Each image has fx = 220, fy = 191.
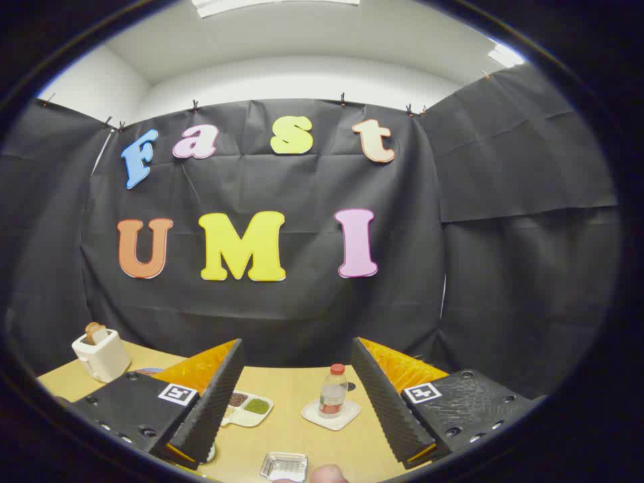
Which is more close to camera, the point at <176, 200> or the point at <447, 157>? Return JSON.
{"value": "point at <176, 200>"}
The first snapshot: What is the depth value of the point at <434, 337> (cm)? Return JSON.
{"value_cm": 85.4}
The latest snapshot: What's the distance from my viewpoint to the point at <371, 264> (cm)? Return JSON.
{"value_cm": 85.4}
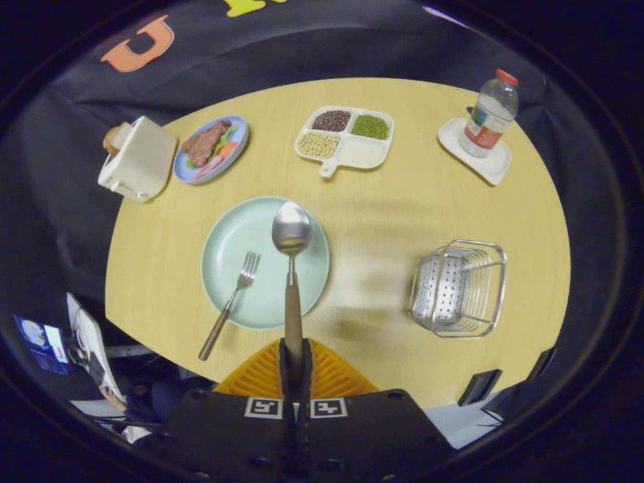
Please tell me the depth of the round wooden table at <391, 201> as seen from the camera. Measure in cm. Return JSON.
{"value_cm": 29.7}
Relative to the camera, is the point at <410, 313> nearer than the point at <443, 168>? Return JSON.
{"value": true}
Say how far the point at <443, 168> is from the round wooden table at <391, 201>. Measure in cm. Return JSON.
{"value_cm": 12.4}
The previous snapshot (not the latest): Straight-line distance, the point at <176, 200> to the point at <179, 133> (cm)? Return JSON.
{"value_cm": 45.6}
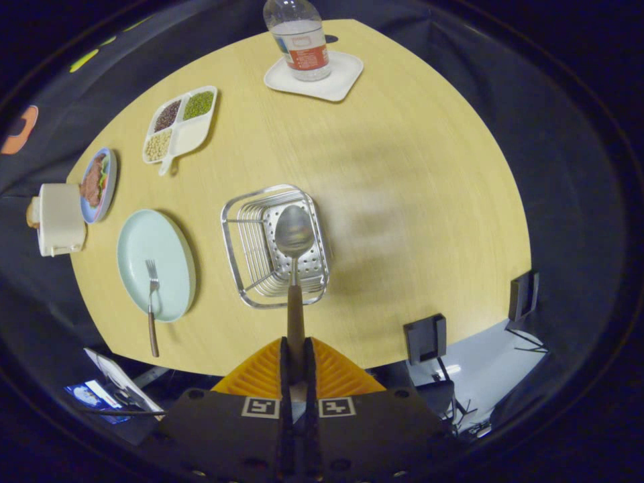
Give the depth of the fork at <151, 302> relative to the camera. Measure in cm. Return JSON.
{"value_cm": 28.1}
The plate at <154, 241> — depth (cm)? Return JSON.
{"value_cm": 27.4}
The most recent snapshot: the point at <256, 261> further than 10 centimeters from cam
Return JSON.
{"value": true}
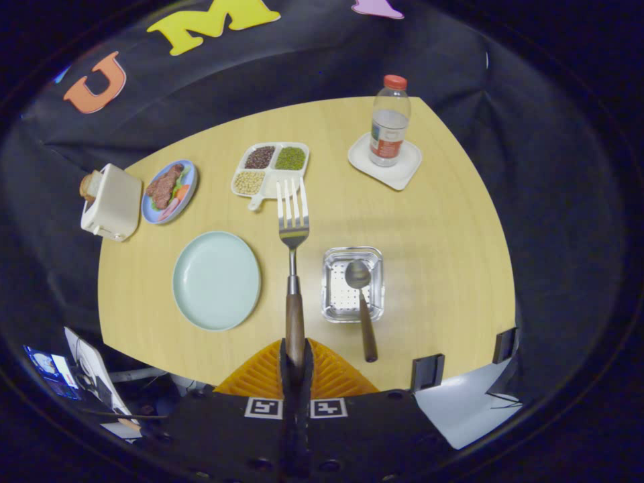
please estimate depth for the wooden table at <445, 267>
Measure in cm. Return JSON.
{"value_cm": 32.9}
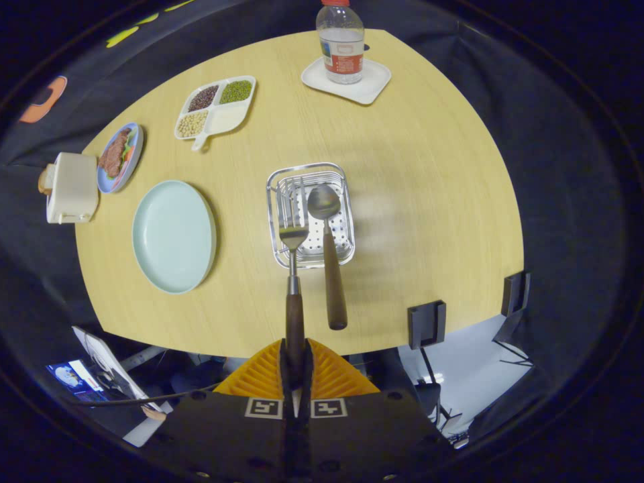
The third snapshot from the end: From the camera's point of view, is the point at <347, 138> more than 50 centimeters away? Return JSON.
{"value": false}
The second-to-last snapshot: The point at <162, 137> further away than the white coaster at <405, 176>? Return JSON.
{"value": true}
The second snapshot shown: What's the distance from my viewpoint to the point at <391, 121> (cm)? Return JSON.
{"value_cm": 32.3}
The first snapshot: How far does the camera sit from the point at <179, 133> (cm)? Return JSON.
{"value_cm": 79.0}
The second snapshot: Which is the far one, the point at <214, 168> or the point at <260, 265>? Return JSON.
{"value": "point at <214, 168>"}
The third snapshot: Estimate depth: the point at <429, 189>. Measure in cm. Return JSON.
{"value_cm": 23.5}
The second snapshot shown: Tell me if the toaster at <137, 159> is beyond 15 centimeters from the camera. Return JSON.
{"value": true}
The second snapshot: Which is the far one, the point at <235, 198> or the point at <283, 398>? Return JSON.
{"value": "point at <235, 198>"}
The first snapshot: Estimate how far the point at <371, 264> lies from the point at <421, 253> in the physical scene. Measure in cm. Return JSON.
{"value_cm": 24.7}
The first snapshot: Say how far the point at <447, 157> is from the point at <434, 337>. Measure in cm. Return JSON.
{"value_cm": 101.3}
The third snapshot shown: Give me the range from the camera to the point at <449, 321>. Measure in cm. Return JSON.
{"value_cm": 23.8}
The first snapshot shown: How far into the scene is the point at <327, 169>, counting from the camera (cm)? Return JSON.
{"value_cm": 88.9}
